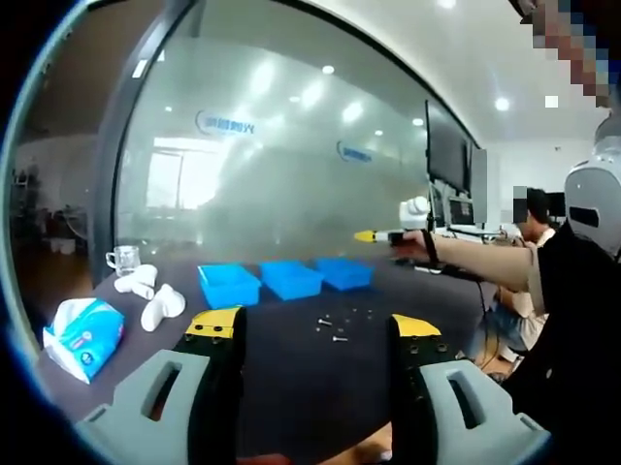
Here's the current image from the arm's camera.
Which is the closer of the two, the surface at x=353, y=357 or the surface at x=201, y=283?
The surface at x=353, y=357.

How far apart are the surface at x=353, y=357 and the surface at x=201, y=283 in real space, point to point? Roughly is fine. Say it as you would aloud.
Thirty-nine centimetres.

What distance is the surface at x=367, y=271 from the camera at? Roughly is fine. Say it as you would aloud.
Fifty-seven centimetres.

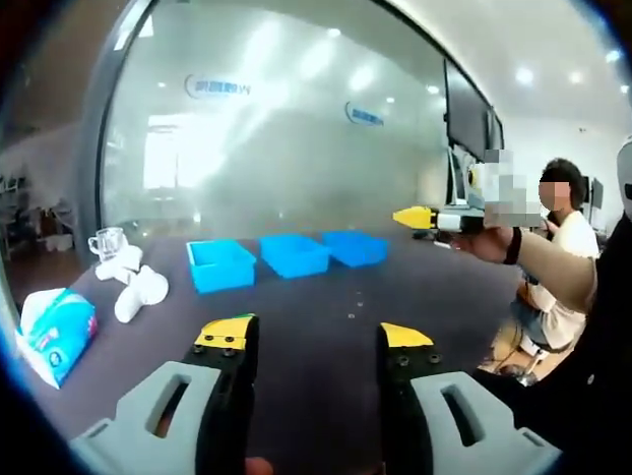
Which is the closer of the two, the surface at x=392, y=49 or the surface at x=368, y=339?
The surface at x=368, y=339.

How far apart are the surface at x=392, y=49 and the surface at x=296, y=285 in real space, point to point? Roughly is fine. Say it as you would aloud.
One hundred thirty-five centimetres.

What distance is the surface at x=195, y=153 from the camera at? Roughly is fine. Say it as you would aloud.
Fifty-seven centimetres.

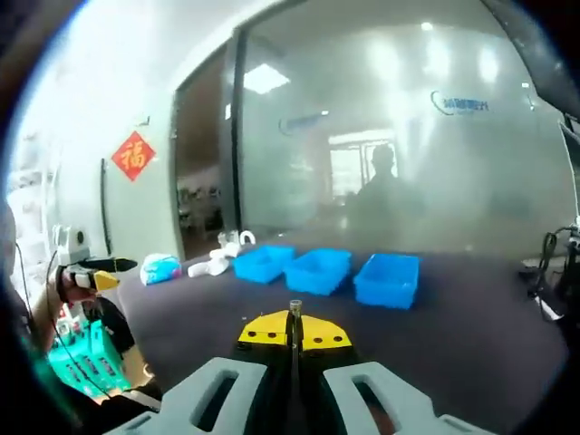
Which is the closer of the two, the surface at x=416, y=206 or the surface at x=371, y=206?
The surface at x=416, y=206.

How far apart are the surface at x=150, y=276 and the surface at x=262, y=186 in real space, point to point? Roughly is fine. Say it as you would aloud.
Sixty-three centimetres.

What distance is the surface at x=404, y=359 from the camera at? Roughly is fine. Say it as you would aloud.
Eighteen centimetres.

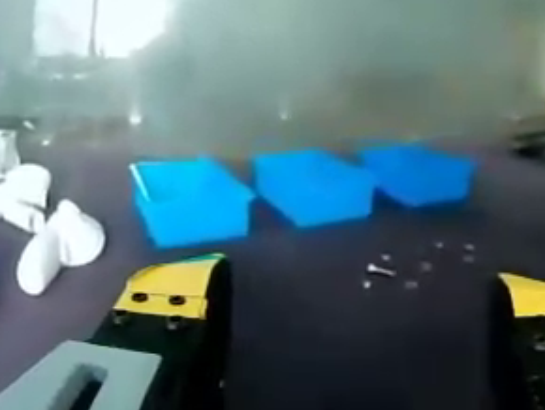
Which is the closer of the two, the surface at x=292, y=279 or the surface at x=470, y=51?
The surface at x=292, y=279.

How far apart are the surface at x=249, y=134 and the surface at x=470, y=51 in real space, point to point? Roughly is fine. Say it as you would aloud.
Sixty-five centimetres.

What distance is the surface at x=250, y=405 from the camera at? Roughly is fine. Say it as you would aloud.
Twenty-three centimetres.

